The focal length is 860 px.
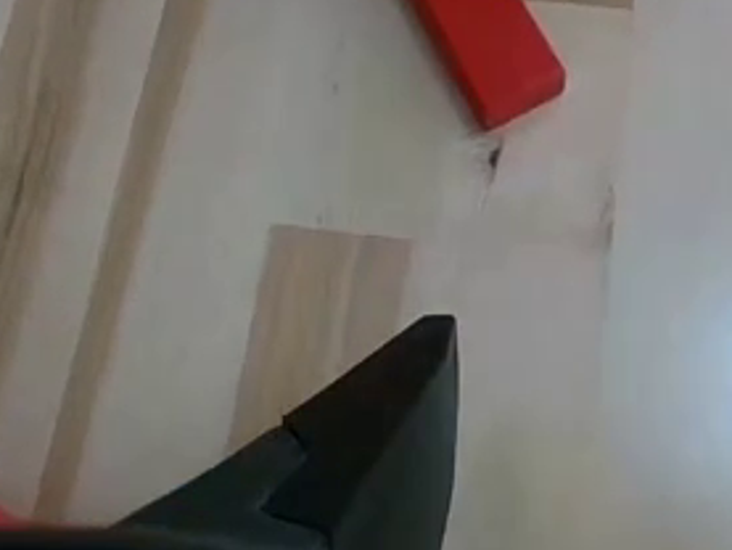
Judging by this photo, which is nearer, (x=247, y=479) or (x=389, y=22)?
(x=247, y=479)

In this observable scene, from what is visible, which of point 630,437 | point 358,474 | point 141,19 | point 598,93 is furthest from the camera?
point 141,19

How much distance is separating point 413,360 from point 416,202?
0.140 m

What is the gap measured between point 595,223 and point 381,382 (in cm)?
14.6

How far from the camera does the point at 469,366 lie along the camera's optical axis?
217mm

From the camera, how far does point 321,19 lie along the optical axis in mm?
245

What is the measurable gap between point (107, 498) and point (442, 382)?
0.156 m

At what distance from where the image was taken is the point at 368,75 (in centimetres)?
23.8

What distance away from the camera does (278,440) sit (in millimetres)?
76

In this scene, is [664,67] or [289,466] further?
[664,67]

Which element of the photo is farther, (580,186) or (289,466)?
(580,186)

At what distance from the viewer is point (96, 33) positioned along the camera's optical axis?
0.256 meters

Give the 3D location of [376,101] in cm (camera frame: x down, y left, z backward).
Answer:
(-4.8, -0.4, -23.6)

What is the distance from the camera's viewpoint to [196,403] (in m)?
0.227

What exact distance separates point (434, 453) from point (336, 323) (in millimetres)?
135

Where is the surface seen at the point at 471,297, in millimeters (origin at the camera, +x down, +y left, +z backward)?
(6, -28, -220)

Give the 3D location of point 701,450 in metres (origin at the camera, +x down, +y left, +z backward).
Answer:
(0.043, -0.082, -0.202)

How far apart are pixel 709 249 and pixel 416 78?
92 millimetres

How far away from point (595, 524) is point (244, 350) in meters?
0.097

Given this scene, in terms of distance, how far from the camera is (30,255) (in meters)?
0.243

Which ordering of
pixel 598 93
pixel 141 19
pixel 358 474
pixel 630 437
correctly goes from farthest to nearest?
pixel 141 19, pixel 598 93, pixel 630 437, pixel 358 474

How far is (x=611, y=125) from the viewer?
223 millimetres

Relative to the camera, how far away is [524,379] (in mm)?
213
